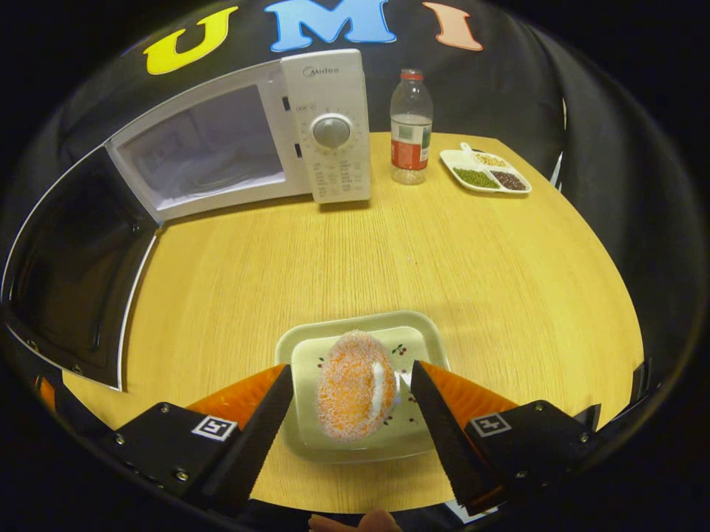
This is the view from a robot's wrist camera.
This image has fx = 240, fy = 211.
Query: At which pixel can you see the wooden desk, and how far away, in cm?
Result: <467, 251>, 27.0 centimeters
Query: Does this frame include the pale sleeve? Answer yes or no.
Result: no
